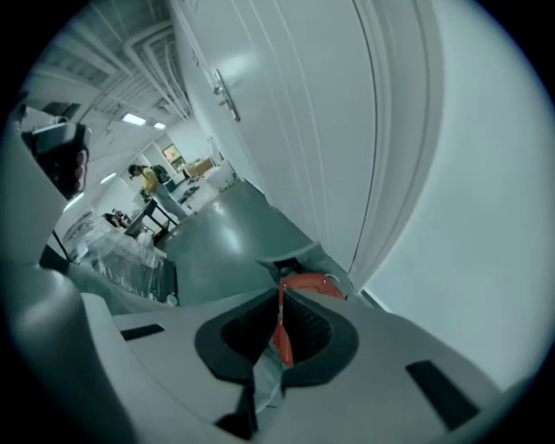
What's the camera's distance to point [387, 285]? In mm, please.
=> It's roughly 382 millimetres from the lens.
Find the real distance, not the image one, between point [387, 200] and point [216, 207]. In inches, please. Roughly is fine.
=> Close to 85 inches.
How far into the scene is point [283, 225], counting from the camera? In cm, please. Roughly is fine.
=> That's 121 centimetres.
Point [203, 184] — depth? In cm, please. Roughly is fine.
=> 388 centimetres or so.
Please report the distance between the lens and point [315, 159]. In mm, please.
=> Roughly 396 millimetres.
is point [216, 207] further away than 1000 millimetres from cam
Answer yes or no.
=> Yes.
